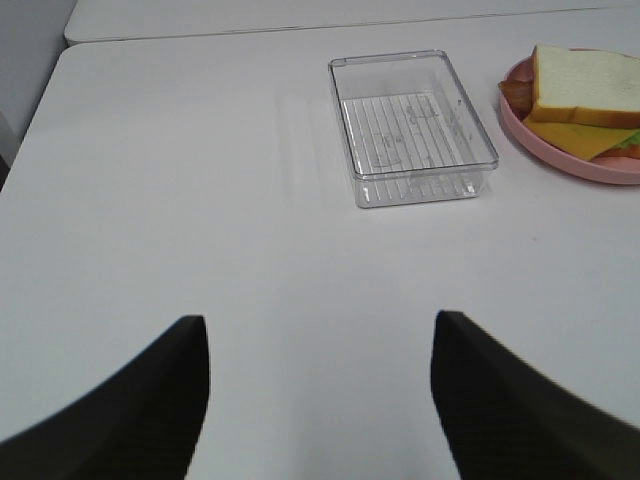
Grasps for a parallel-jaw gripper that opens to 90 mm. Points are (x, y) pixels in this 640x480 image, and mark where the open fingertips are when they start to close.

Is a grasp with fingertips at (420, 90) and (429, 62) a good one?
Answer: Yes

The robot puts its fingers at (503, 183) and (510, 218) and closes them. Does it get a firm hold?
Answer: No

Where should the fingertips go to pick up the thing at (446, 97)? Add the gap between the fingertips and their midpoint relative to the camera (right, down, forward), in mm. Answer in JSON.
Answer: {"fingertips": [[431, 112], [476, 106]], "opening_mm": 50, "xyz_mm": [147, -118, 538]}

